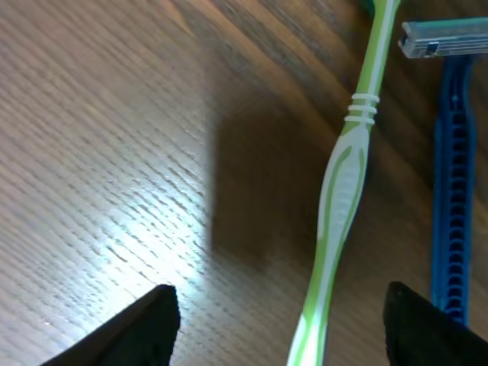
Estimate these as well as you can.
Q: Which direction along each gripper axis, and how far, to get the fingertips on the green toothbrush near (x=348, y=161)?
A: Approximately 3 centimeters to the right, 3 centimeters up and 3 centimeters forward.
